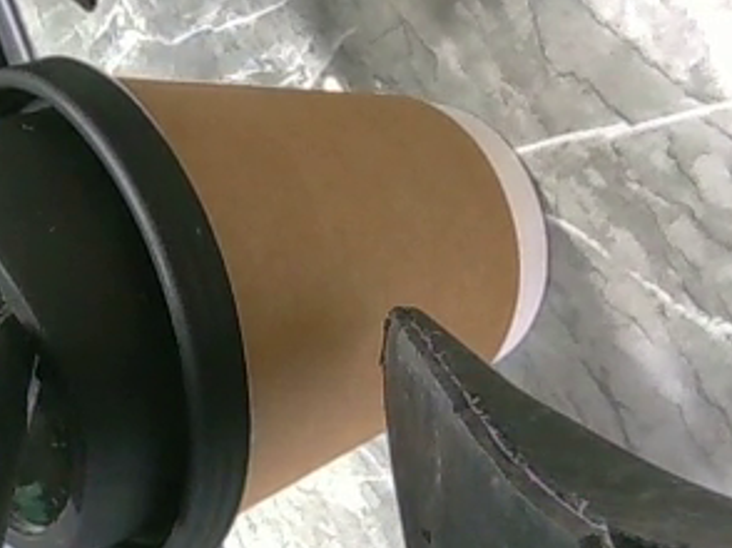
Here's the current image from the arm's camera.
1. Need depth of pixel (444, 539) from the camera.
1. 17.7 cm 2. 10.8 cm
2.
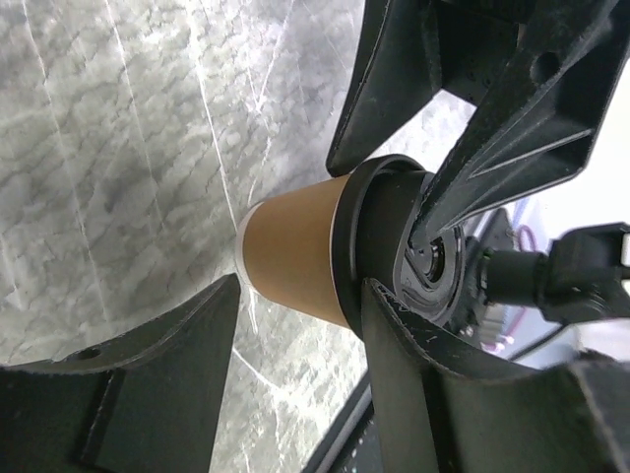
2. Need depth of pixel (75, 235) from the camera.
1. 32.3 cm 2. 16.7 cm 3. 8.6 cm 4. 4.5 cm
2.
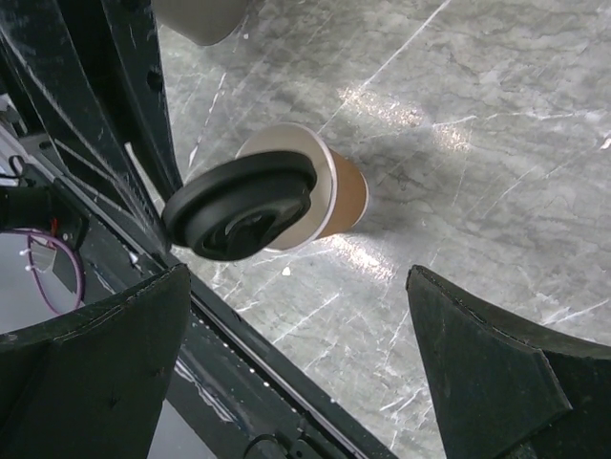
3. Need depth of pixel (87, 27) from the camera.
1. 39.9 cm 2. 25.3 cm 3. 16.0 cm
3.
